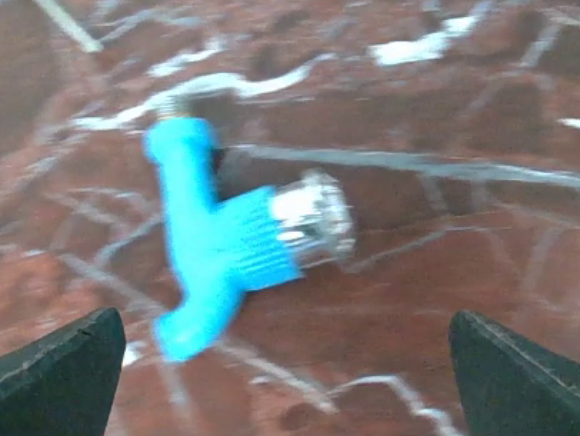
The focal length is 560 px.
- greater camera distance (pixel x=563, y=233, pixel x=325, y=36): pixel x=325, y=36
- greater camera distance (pixel x=236, y=380, pixel x=329, y=46): pixel x=329, y=46
- greater camera distance (pixel x=179, y=359, pixel x=163, y=255): pixel x=163, y=255
- dist pixel x=163, y=255 to pixel x=325, y=36 (cm): 12.3
